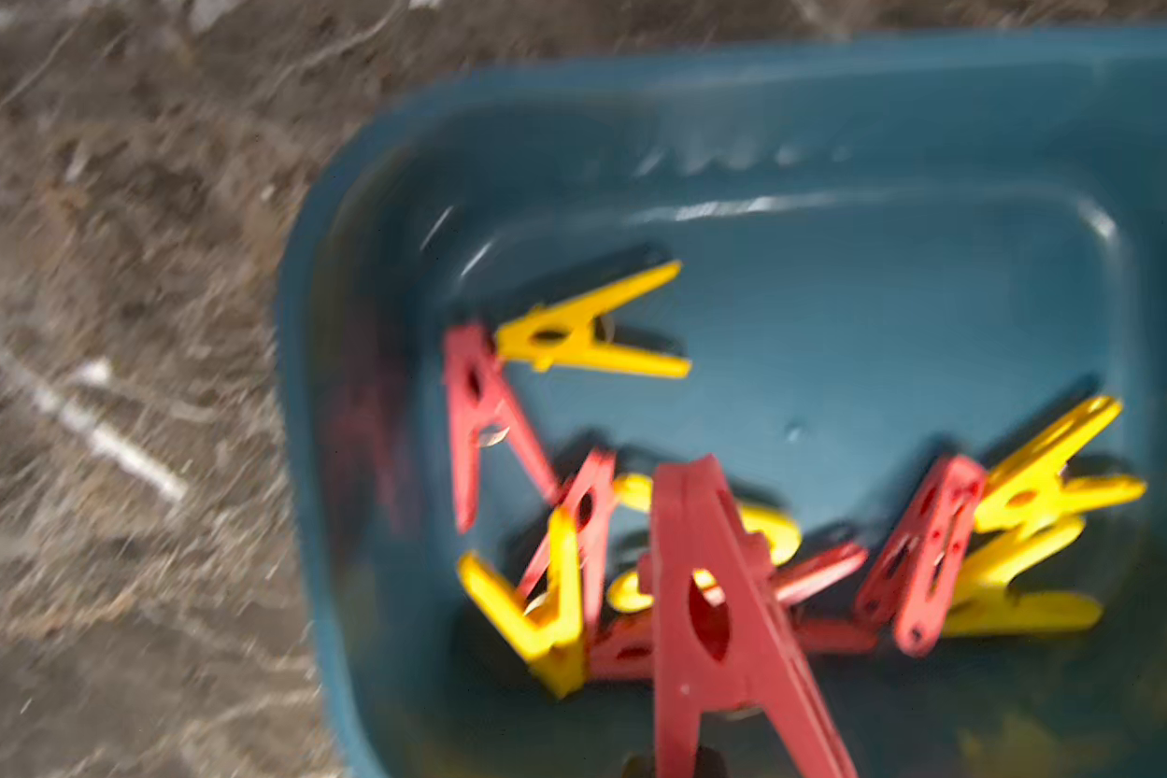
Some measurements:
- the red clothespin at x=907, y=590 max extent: 0.053 m
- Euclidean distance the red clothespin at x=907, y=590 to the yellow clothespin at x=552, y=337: 0.124 m
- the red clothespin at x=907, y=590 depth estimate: 0.182 m
